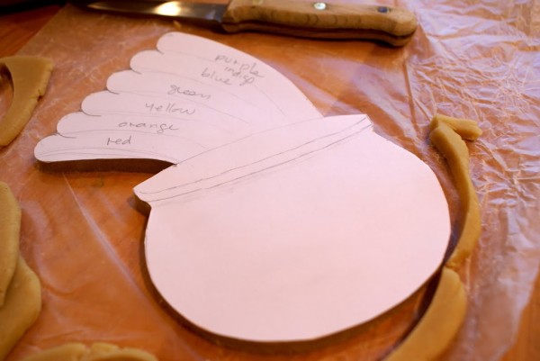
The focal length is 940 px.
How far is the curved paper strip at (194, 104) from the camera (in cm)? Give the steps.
Endpoints: (35, 159), (287, 77)
Real size ≈ 13.1 cm
Apparent size = √((287 - 35)² + (159 - 77)²) = 265 px
Depth = focal length × real size / apparent size = 940 × 13.1 / 265 = 46.5 cm
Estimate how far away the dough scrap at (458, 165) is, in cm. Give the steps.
Endpoints: (455, 117), (454, 269)
Real size ≈ 7.1 cm
Apparent size = √((455 - 454)² + (269 - 117)²) = 152 px
Depth = focal length × real size / apparent size = 940 × 7.1 / 152 = 43.9 cm
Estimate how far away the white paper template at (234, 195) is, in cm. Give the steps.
Endpoints: (137, 52), (375, 316)
Real size ≈ 16.0 cm
Apparent size = √((375 - 137)² + (316 - 52)²) = 355 px
Depth = focal length × real size / apparent size = 940 × 16.0 / 355 = 42.4 cm
